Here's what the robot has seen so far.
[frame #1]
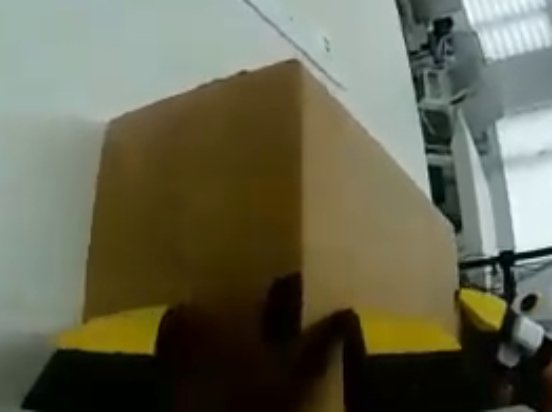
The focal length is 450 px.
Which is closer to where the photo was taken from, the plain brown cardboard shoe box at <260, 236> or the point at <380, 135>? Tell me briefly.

The plain brown cardboard shoe box at <260, 236> is closest.

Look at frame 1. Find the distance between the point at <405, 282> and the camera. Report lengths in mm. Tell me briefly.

Approximately 193 millimeters.

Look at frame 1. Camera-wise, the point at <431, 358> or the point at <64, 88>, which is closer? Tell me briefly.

The closer one is the point at <431, 358>.

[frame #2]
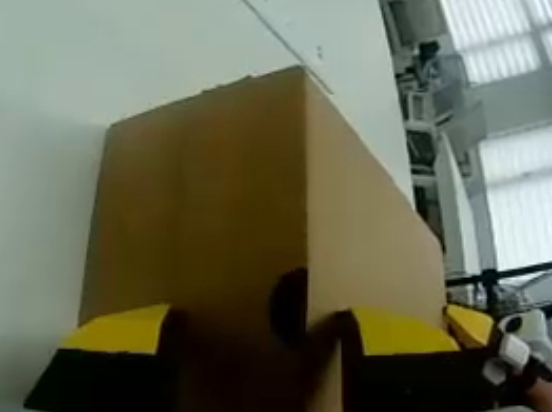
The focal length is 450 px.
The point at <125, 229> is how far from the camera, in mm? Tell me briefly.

146 millimeters or so.

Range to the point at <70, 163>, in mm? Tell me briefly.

158 millimeters or so.

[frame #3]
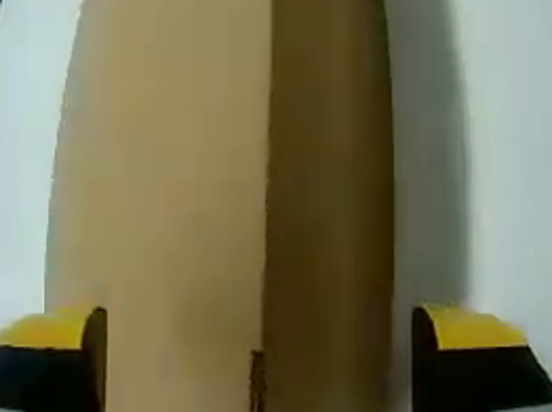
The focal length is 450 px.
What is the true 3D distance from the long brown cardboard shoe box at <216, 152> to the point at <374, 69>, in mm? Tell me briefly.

87 millimeters

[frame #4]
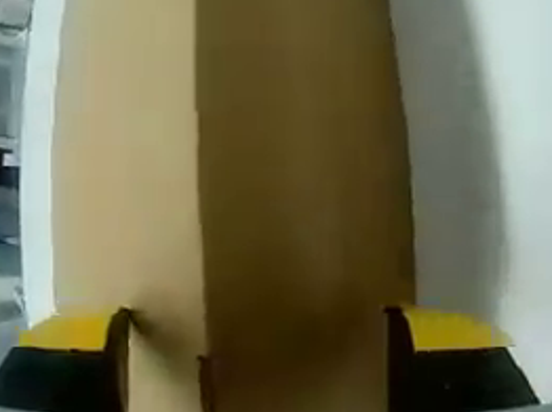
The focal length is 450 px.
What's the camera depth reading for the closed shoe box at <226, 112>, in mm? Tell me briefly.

Roughly 96 millimeters from the viewpoint.

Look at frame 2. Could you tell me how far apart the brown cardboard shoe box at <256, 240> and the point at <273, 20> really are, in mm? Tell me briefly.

My estimate is 285 millimeters.

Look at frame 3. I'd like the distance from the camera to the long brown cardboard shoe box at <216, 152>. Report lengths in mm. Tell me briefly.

The long brown cardboard shoe box at <216, 152> sits about 130 millimeters away.

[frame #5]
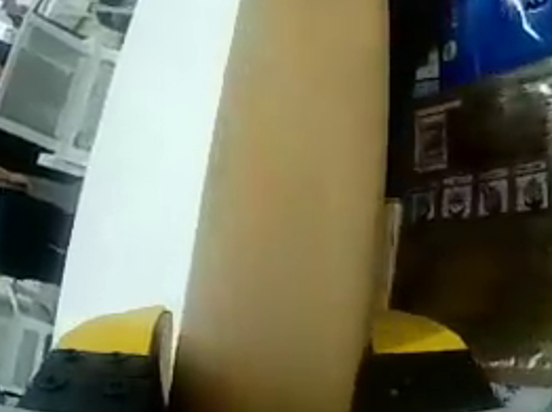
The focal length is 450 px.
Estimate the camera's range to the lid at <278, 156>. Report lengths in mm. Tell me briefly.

About 98 millimeters from the camera.

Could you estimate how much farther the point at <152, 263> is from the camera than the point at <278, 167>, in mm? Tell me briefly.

478 millimeters.

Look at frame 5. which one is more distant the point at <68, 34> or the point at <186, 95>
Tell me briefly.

That's the point at <68, 34>.

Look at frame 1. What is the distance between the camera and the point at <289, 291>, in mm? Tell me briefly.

Close to 118 millimeters.

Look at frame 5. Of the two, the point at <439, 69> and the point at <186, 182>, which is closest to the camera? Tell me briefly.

I'd say the point at <439, 69>.

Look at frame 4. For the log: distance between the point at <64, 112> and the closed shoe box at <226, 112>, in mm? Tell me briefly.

Approximately 122 millimeters.

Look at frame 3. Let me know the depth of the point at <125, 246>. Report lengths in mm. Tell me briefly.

Approximately 156 millimeters.

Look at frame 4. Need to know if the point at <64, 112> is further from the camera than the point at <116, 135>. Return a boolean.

true

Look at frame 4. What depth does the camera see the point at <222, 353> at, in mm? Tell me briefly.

93 millimeters or so.

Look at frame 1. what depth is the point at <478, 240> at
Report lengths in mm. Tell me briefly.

It's roughly 2010 millimeters from the lens.

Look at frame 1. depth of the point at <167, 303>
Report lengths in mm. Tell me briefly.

That's 134 millimeters.

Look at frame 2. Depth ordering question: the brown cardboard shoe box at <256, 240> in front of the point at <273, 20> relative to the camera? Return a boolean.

true

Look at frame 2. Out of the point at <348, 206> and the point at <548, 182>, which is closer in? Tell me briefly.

Closer: the point at <348, 206>

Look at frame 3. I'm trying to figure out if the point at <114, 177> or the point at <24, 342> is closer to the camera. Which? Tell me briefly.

The point at <24, 342> is nearer the lens.

